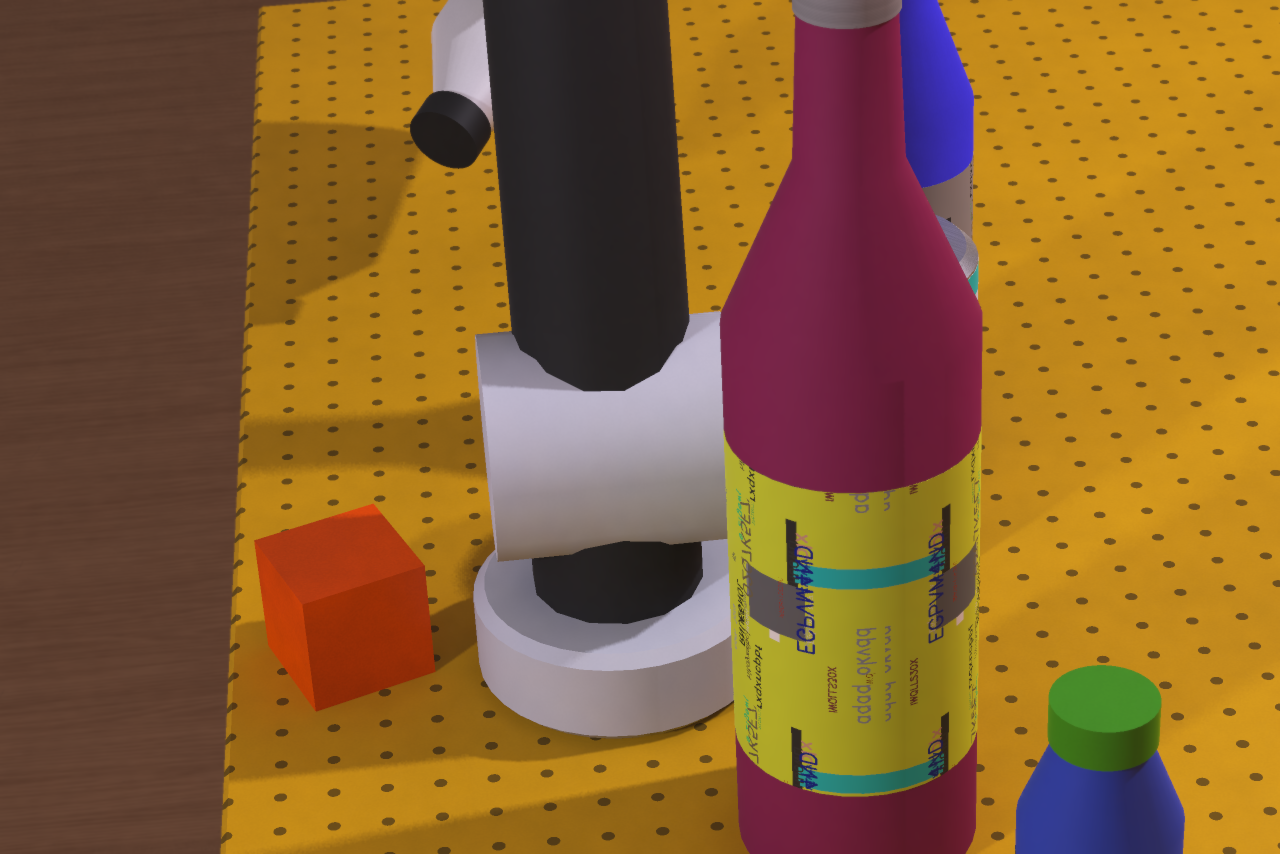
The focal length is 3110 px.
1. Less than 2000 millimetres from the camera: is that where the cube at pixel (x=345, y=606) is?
Yep.
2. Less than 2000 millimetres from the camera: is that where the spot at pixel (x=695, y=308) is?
Yep.
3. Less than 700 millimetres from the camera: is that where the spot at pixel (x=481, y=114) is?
Nope.
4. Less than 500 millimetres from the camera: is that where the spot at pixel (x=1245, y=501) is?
Nope.
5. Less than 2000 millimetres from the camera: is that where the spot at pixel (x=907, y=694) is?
Yep.
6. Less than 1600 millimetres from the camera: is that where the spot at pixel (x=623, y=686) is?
Yep.
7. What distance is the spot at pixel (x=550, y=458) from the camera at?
Around 992 millimetres.
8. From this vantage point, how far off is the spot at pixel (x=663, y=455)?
Around 995 millimetres.
